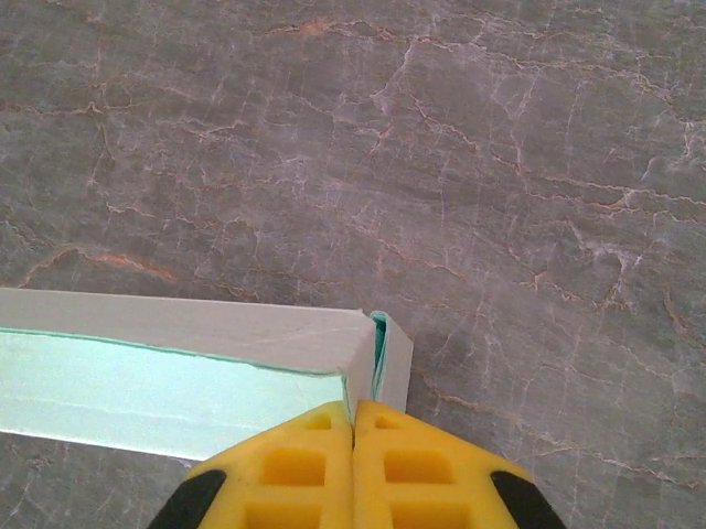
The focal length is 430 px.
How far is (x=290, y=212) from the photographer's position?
9.24 inches

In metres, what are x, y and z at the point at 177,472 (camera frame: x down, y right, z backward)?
(0.107, -0.092, -0.217)

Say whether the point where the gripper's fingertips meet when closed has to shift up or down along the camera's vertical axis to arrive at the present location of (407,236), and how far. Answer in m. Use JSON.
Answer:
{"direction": "up", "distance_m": 0.048}

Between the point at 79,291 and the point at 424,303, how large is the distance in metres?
0.20

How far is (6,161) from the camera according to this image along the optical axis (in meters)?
0.28

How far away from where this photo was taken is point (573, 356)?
0.19 m

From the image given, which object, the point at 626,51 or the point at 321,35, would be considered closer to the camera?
the point at 626,51

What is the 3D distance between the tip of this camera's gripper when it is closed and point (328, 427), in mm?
15

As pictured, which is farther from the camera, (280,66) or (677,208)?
(280,66)

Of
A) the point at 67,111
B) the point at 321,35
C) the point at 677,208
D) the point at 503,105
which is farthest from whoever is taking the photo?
the point at 67,111

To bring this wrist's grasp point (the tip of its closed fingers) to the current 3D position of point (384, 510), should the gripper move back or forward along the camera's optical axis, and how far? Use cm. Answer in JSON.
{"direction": "back", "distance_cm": 3.8}

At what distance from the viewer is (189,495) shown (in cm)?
5.8

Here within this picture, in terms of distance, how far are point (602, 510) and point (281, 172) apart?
0.22 metres

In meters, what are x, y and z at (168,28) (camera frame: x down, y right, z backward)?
(-0.152, -0.123, -0.278)

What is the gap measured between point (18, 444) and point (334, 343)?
23.8 cm

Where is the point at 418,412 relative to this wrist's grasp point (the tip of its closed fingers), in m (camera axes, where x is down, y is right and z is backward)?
(0.036, 0.028, -0.108)

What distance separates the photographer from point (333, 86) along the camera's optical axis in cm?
24.6

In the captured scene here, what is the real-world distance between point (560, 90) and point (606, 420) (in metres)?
0.16

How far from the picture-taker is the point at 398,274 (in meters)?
0.22

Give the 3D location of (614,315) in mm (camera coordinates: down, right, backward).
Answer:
(25, 117, -195)

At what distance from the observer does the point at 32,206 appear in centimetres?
26.9

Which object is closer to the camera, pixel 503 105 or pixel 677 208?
pixel 677 208

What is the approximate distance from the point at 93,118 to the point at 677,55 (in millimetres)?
335

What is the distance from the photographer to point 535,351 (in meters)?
0.20

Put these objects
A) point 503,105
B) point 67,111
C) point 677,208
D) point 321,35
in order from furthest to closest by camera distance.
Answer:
1. point 67,111
2. point 321,35
3. point 503,105
4. point 677,208

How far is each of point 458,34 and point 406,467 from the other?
23.6cm

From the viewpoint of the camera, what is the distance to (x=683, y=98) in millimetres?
209
